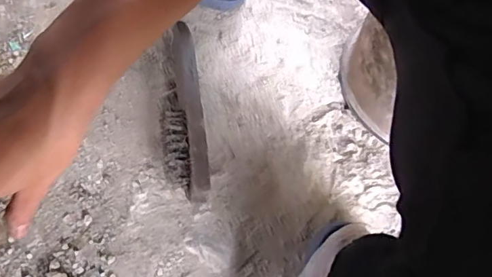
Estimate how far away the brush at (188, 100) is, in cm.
59.1
